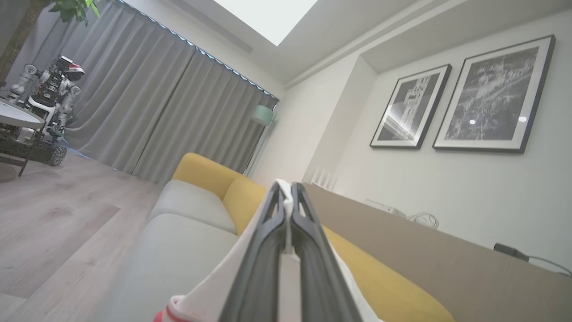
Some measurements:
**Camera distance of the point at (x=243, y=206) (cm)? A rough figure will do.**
185 centimeters

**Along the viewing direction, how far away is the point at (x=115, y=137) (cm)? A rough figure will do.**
291 centimeters

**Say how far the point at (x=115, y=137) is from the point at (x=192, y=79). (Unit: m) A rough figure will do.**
1.34 meters

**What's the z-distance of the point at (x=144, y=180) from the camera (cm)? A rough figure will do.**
303 centimeters

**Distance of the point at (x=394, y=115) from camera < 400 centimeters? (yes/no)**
yes

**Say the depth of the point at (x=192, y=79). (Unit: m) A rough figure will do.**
3.22 meters

